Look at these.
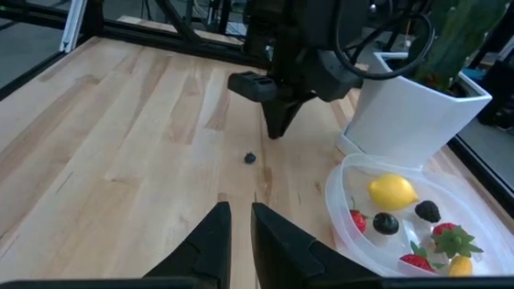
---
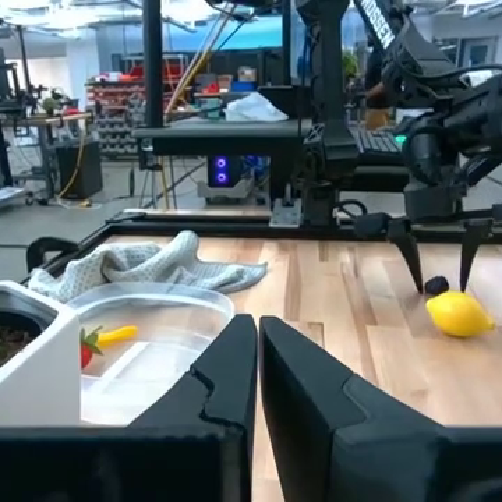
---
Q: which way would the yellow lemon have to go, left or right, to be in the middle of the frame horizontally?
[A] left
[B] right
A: A
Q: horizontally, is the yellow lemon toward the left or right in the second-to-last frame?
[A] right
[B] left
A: A
